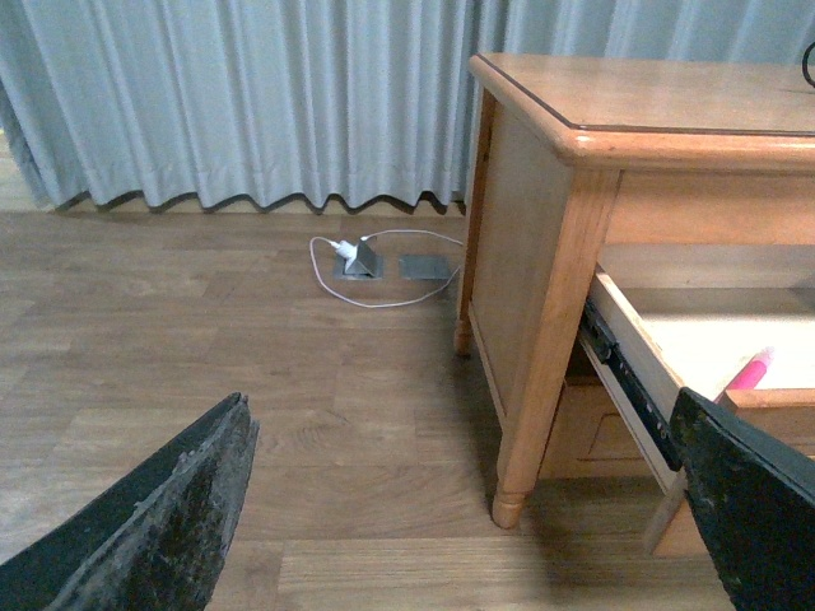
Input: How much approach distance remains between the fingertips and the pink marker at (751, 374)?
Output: approx. 27.4cm
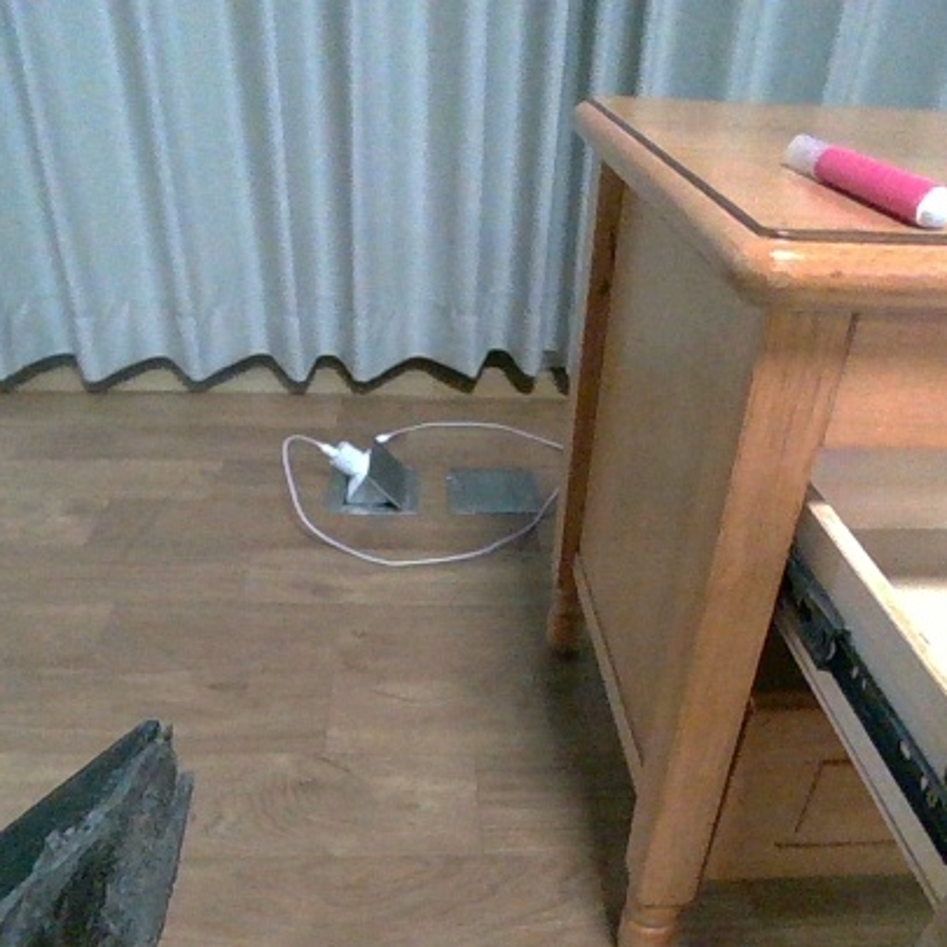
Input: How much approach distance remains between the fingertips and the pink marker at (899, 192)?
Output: approx. 32.3cm
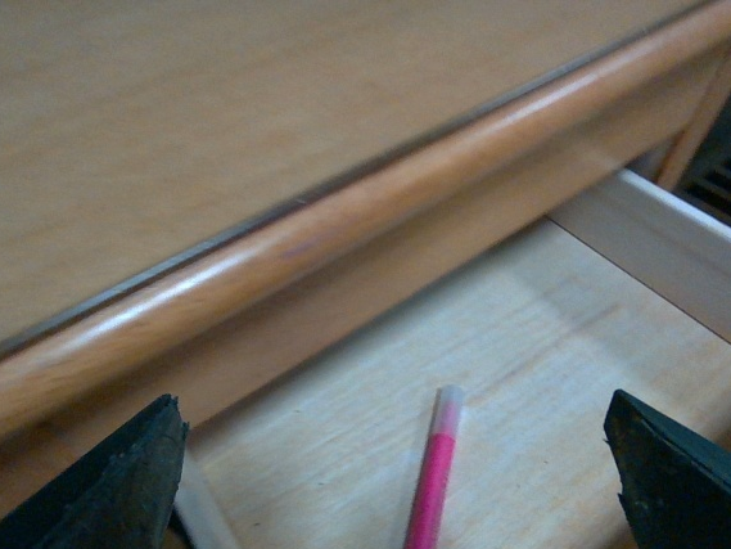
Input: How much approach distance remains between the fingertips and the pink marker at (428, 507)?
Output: approx. 11.8cm
